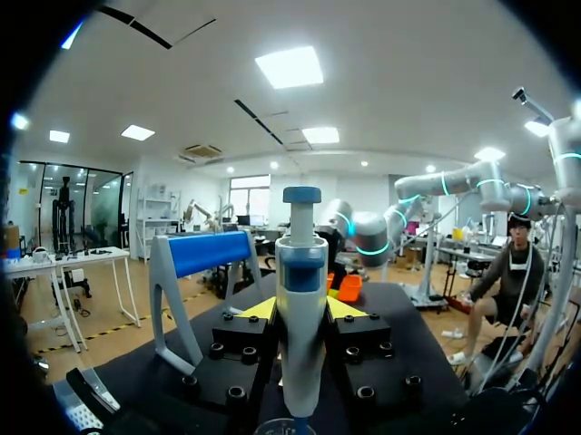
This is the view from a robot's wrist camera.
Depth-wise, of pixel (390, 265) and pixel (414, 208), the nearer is pixel (414, 208).
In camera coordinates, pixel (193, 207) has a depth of 2.63m.
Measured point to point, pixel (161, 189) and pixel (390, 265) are 6.06m apart.
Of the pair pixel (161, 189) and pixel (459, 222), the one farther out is pixel (459, 222).
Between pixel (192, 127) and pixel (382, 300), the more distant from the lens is pixel (192, 127).
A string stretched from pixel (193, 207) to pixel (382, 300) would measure 2.82m.
